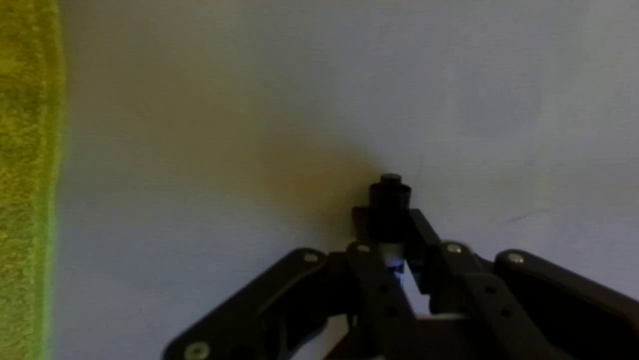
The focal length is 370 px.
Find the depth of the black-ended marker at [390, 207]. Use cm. 15.1 centimetres
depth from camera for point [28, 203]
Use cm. 15.2 centimetres
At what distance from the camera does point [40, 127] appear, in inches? 5.7 inches
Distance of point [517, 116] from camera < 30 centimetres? Yes
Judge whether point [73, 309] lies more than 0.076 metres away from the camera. Yes
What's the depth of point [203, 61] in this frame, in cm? 14.5 centimetres
